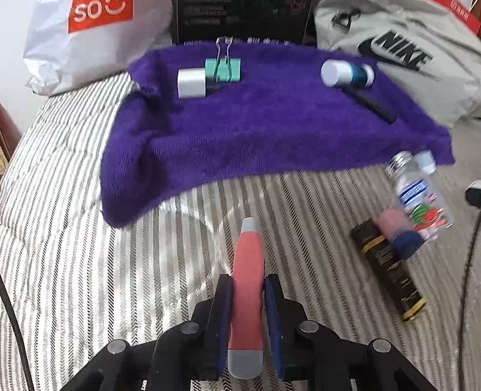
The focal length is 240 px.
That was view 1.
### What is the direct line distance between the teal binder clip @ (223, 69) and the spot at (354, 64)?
7.3 inches.

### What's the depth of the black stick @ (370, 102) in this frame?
10.2 inches.

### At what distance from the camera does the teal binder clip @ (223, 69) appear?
10.2 inches.

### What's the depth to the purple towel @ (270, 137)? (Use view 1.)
6.3 inches.

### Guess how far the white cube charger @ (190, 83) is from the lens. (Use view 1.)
8.7 inches.

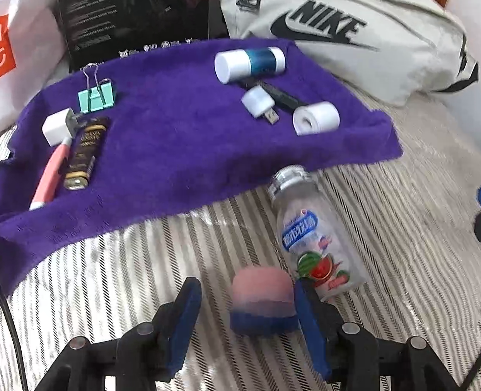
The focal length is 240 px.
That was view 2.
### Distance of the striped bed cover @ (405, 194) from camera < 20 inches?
Yes.

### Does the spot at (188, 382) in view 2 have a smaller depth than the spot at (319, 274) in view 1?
Yes.

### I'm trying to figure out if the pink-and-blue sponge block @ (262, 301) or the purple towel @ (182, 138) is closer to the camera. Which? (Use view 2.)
The pink-and-blue sponge block.

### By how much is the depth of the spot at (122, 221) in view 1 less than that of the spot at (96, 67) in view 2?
3.1 inches.

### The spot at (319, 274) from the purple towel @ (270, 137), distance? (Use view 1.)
3.8 inches.

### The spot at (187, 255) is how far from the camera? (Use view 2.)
5.5 inches.

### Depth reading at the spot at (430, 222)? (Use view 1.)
5.5 inches.

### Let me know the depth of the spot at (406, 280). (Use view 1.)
5.0 inches.

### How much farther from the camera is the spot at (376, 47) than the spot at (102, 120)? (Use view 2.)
1.3 inches.

